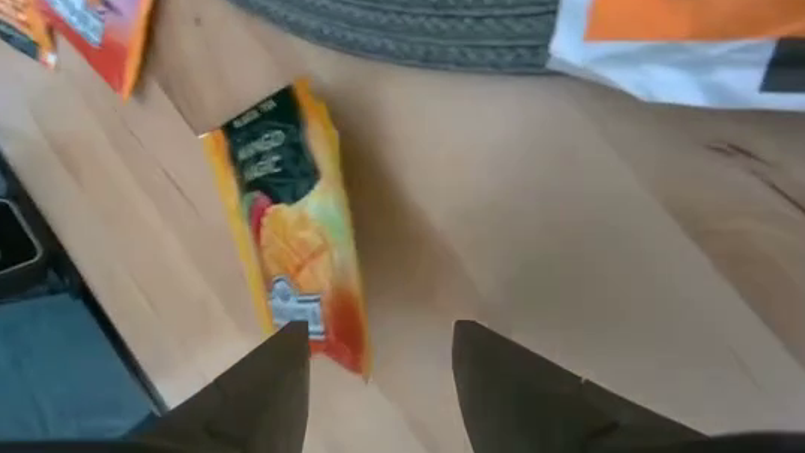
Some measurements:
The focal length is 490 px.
relative to the orange sachet at (292,233), is the white-and-orange sachet at (704,33) left or right in the picture? right
If the robot picked up the white-and-orange sachet at (704,33), which way would it have to carry it in the image to reach the orange sachet at (292,233), down or up? down
How does the orange sachet at (292,233) compare with the white-and-orange sachet at (704,33) in distance from the camera? Answer farther or closer. farther
